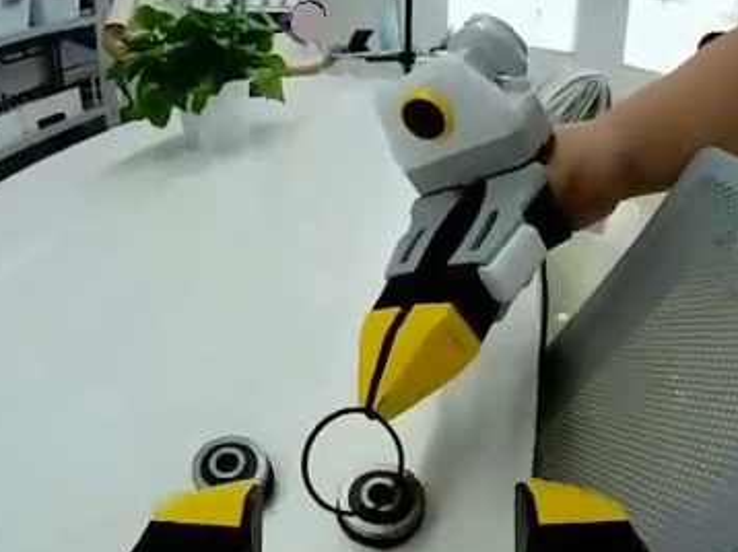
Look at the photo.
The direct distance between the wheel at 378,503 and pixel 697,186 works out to 24.7cm.
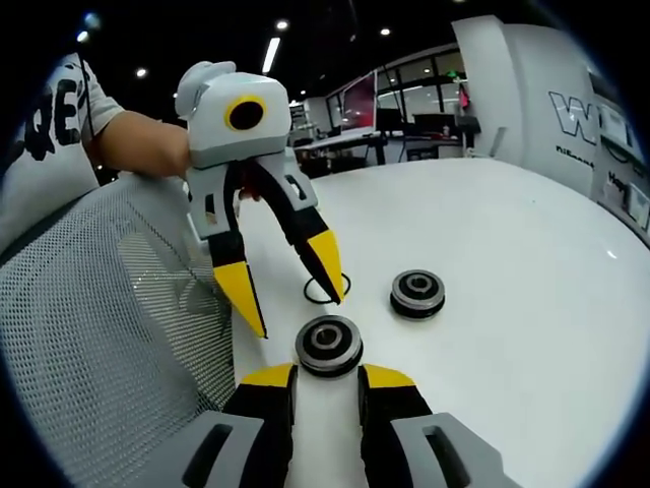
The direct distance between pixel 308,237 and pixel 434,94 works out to 389.5cm.
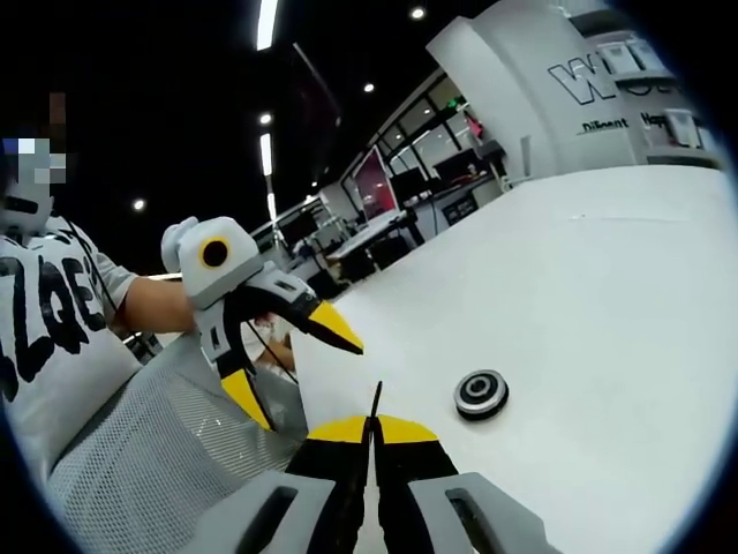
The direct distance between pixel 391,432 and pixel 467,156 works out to 298.3cm.
